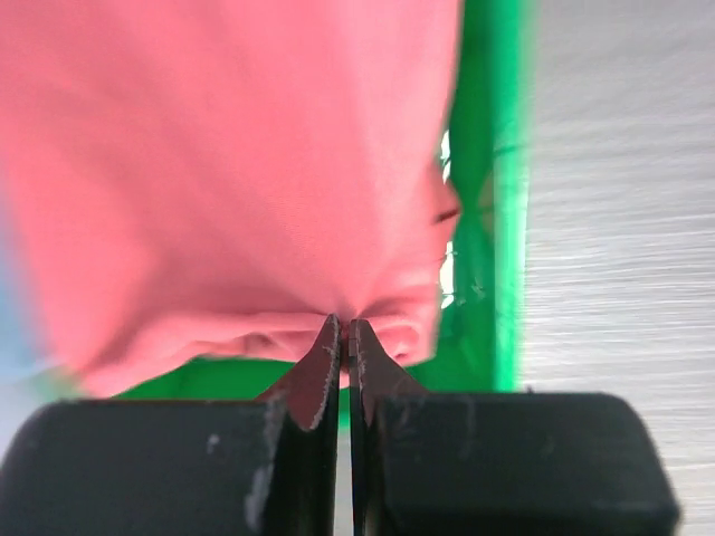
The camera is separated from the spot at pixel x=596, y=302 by 0.283 m.
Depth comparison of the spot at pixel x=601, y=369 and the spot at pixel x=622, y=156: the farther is the spot at pixel x=601, y=369.
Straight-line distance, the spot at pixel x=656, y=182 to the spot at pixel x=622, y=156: 0.027 m.
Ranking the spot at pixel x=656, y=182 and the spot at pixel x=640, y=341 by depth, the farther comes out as the spot at pixel x=640, y=341.
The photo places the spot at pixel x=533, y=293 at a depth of 0.281 m.
